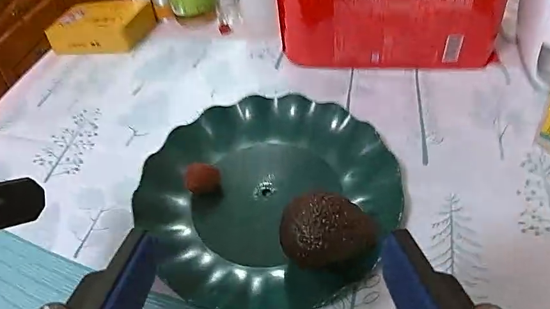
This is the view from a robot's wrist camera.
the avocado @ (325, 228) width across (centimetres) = 6.7
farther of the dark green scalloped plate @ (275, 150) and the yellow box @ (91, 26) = yellow box
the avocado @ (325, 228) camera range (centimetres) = 27.1
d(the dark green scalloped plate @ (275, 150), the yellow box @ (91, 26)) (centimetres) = 39.9
